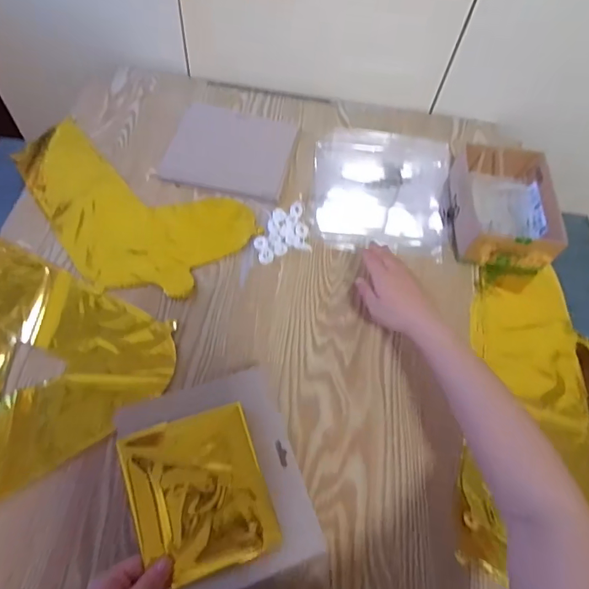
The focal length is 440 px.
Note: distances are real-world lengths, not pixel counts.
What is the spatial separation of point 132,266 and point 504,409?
48.2 centimetres

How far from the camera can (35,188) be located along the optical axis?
25.83 inches

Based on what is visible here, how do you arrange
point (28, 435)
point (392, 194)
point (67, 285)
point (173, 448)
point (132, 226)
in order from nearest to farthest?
point (173, 448), point (28, 435), point (67, 285), point (132, 226), point (392, 194)

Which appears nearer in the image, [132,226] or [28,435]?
[28,435]

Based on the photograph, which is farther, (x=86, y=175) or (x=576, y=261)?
(x=576, y=261)

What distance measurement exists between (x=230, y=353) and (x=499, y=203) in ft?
1.57

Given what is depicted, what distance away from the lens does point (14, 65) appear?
3.331ft

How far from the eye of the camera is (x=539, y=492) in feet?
1.19

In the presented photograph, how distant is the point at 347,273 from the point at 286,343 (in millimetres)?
140

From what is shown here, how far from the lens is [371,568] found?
0.46m

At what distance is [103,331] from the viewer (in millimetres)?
544

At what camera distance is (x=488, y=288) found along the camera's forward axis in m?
0.64

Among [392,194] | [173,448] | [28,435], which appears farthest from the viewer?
[392,194]

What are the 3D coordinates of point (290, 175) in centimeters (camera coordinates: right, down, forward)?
(-0.7, -19.8, 71.9)

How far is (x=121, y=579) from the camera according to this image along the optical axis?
0.39 meters

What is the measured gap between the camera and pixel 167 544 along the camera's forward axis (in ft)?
1.36

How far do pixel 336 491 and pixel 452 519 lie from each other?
5.07 inches

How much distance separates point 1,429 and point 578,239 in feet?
2.89

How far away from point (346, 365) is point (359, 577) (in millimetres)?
224

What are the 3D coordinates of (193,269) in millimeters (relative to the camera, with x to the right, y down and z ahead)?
(-142, -35, 607)

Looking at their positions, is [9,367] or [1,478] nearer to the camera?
[1,478]

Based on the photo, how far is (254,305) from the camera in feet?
1.93

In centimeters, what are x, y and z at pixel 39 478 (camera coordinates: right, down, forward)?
(-27.3, 19.8, 46.8)
